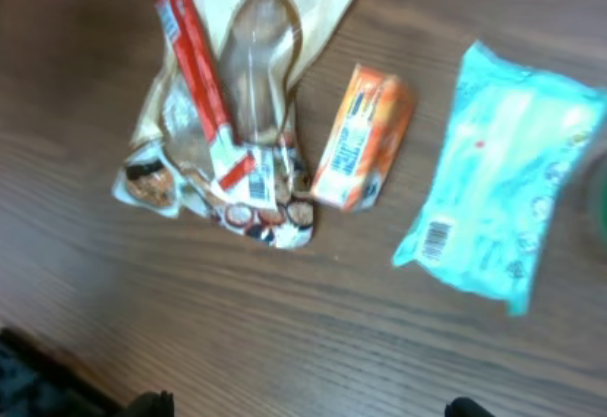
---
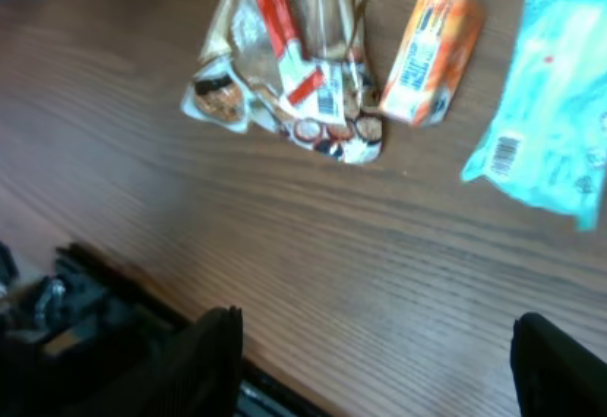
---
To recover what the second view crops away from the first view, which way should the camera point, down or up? Up
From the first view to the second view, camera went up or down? Down
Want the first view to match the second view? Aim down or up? Down
